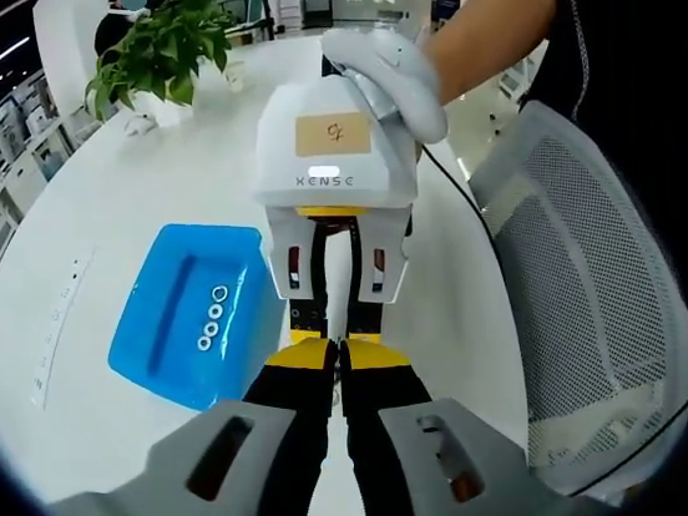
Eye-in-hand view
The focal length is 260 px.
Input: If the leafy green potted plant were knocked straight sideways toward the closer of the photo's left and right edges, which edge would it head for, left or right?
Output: left
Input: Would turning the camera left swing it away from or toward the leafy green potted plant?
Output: toward
